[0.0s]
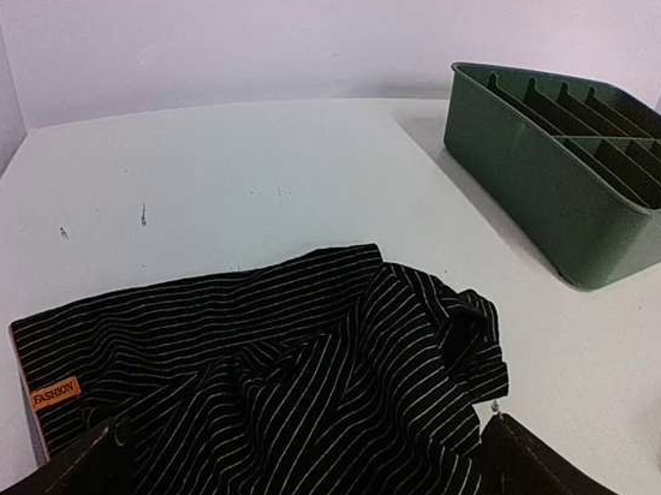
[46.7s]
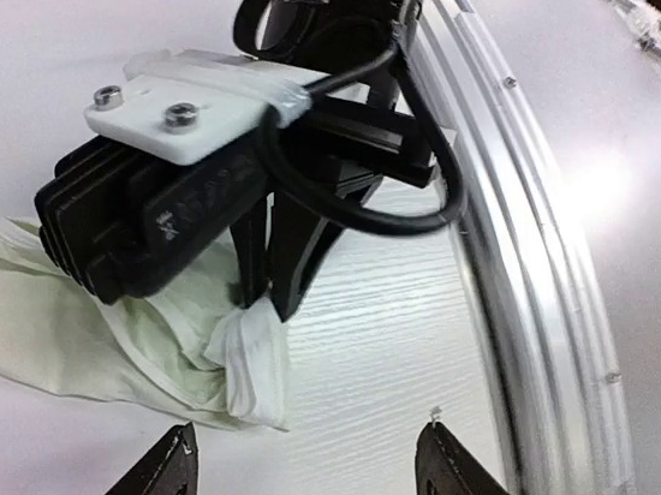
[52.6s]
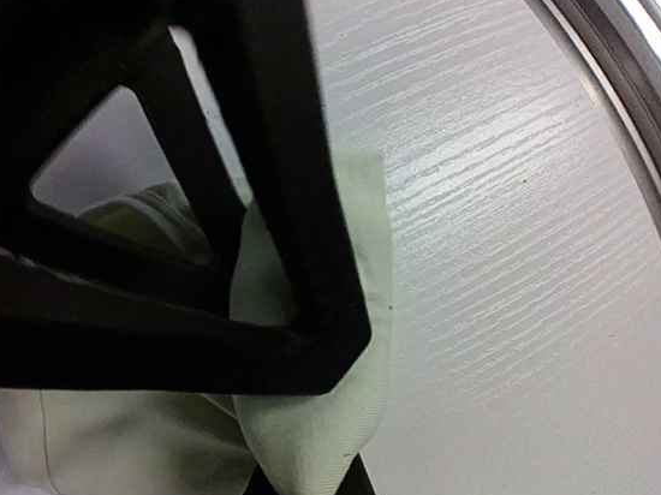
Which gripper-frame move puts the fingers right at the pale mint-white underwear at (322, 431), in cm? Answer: 0.3 cm to the right, 2.4 cm up and 1.3 cm back
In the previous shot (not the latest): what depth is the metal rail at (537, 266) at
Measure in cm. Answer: 24.3 cm
